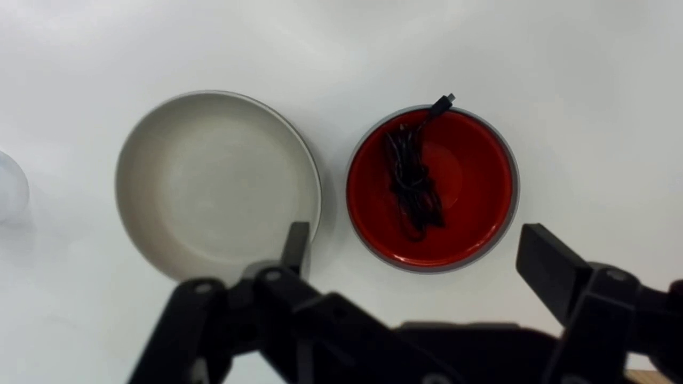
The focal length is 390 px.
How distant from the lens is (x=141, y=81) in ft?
1.441

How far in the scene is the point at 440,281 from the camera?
494 mm

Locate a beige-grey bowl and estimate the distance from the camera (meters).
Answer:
[218,175], 0.454 meters

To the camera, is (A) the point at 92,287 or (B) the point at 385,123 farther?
(A) the point at 92,287

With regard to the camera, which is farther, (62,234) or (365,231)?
(62,234)

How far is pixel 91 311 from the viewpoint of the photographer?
20.15 inches

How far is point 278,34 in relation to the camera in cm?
42.5

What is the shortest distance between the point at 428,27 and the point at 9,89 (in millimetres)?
473

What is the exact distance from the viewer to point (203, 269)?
45.6 centimetres

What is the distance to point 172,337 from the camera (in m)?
0.090

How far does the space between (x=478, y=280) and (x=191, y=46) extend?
43.7cm

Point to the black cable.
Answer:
(414, 187)

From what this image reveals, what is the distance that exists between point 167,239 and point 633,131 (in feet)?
1.801

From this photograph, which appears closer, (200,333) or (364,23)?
(200,333)

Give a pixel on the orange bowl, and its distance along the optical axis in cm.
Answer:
[469,181], 43.3 cm

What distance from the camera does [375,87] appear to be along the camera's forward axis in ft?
1.437

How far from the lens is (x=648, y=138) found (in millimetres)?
449

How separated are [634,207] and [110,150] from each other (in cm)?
62.5

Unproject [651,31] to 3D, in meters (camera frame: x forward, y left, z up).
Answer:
(0.421, -0.331, 0.175)

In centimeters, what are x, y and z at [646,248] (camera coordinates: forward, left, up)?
(48.2, -37.2, -6.7)
